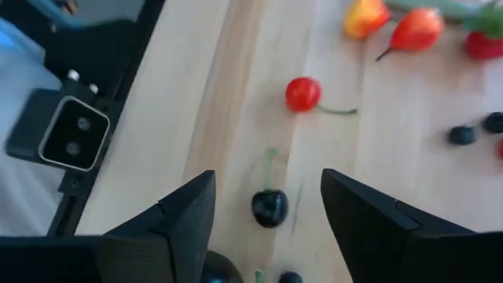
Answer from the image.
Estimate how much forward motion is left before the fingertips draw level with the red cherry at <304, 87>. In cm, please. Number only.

8.6

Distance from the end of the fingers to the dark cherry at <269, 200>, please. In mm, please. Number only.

54

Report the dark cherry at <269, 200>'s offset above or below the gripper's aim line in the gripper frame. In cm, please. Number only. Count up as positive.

-3.5

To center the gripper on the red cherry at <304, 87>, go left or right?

right

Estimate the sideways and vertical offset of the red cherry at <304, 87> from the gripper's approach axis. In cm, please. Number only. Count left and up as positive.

(-2.7, 2.7)

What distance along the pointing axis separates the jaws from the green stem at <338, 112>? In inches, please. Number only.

3.6

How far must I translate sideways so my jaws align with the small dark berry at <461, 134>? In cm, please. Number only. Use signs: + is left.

-13.2

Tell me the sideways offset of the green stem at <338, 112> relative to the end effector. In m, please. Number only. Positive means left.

-0.056

